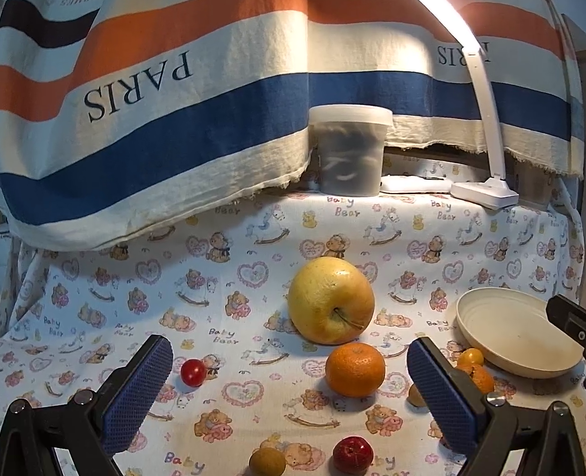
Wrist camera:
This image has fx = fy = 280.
How far from the camera would you say the striped hanging cloth @ x=144, y=104 is? No need to be exact. Spell it out. -> Nine inches.
How far from the camera would you say the brown round fruit @ x=267, y=464 is? No need to be exact. Spell it out. -> Five inches.
How far from the camera would you say the cherry tomato @ x=193, y=372 is? No need to be exact. Spell it out. -> Eight inches.
How far from the camera would you say the yellow apple @ x=331, y=301 is? No need to be exact. Spell it out. -> Ten inches.
How far from the camera would you say the lidded plastic tub @ x=351, y=149 is? No need to be exact. Spell it out. -> Twelve inches.
How far from the camera would you say the surface at x=510, y=194 is? No need to be exact. Spell it out. -> Thirteen inches.
